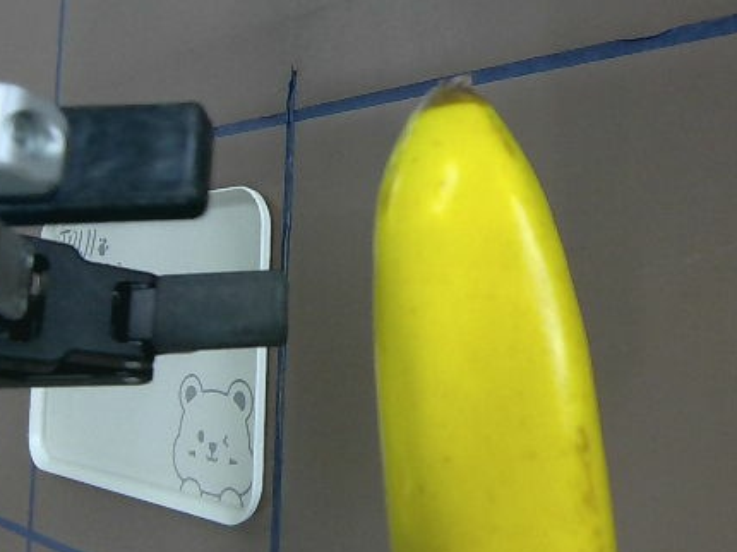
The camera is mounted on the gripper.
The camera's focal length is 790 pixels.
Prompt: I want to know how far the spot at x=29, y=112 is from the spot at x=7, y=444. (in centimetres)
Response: about 84.9 cm

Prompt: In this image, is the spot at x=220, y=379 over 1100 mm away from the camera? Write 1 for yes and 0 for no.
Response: 0

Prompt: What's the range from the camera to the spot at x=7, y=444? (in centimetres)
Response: about 94.7 cm

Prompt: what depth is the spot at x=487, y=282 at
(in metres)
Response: about 0.134 m

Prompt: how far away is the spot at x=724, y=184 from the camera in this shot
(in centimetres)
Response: about 39.1 cm

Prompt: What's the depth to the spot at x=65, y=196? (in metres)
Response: about 0.211 m

